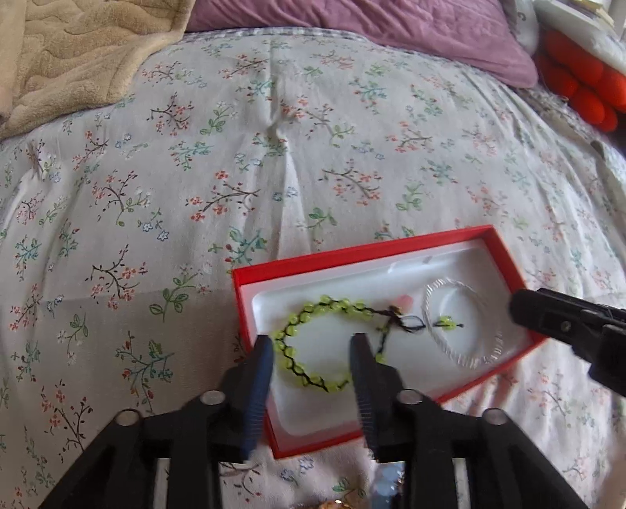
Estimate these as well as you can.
how far away is the spot at (414, 360) from the camera in this shot
Use mm.

150mm

how far away is the spot at (362, 319) from the camera in this shot
Use mm.

157mm

how far away is the spot at (330, 128) from the camera in this shot
Use mm.

279mm

how far away is the spot at (520, 109) from the camera in this shot
Use mm.

350mm

how far away is the spot at (293, 500) from the camera in this shot
Use mm.

130mm

